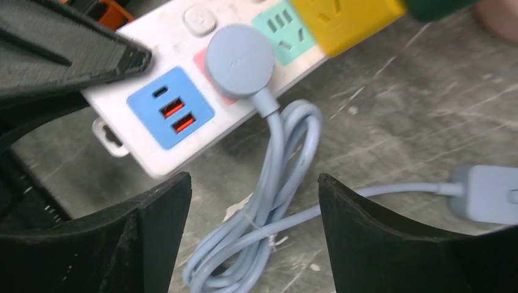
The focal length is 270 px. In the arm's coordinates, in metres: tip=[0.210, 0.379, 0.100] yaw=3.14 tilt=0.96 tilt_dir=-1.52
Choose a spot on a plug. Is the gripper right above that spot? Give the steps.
Plug: pixel (486, 204)
Where the gripper would land: (265, 174)
Gap right in the image ≈ 0.173 m
Gap up in the image ≈ -0.024 m
Image right, in the arm's axes = (cos(yaw), sin(yaw)) = (cos(3.14), sin(3.14)) = (-1.000, 0.002)
Image up, in the arm's axes = (-sin(yaw), cos(yaw)) = (-0.002, -1.000)
Move = gap right × image right + gap up × image up = 0.173 × (-1.000, 0.002) + (-0.024) × (-0.002, -1.000) = (-0.173, 0.024) m
New position = tip + move = (0.210, 0.379) + (-0.173, 0.024) = (0.037, 0.403) m
Distance to move = √((-0.173)² + 0.024²) = 0.175 m
Lined up (within 0.02 m)? 0.175 ≥ 0.02, so no
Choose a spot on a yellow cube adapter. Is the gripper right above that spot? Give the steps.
Yellow cube adapter: pixel (342, 21)
Where the gripper would land: (265, 174)
Gap right in the image ≈ 0.048 m
Gap up in the image ≈ 0.080 m
Image right, in the arm's axes = (cos(yaw), sin(yaw)) = (cos(3.14), sin(3.14)) = (-1.000, 0.002)
Image up, in the arm's axes = (-sin(yaw), cos(yaw)) = (-0.002, -1.000)
Move = gap right × image right + gap up × image up = 0.048 × (-1.000, 0.002) + 0.080 × (-0.002, -1.000) = (-0.048, -0.080) m
New position = tip + move = (0.210, 0.379) + (-0.048, -0.080) = (0.162, 0.299) m
Distance to move = √((-0.048)² + (-0.080)²) = 0.093 m
Lined up (within 0.02 m)? 0.093 ≥ 0.02, so no
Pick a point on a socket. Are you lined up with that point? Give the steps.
Socket: pixel (277, 22)
Where the gripper would land: (265, 174)
Gap right in the image ≈ 0.014 m
Gap up in the image ≈ 0.090 m
Image right, in the arm's axes = (cos(yaw), sin(yaw)) = (cos(3.14), sin(3.14)) = (-1.000, 0.002)
Image up, in the arm's axes = (-sin(yaw), cos(yaw)) = (-0.002, -1.000)
Move = gap right × image right + gap up × image up = 0.014 × (-1.000, 0.002) + 0.090 × (-0.002, -1.000) = (-0.014, -0.090) m
New position = tip + move = (0.210, 0.379) + (-0.014, -0.090) = (0.196, 0.289) m
Distance to move = √((-0.014)² + (-0.090)²) = 0.091 m
Lined up (within 0.02 m)? 0.091 ≥ 0.02, so no
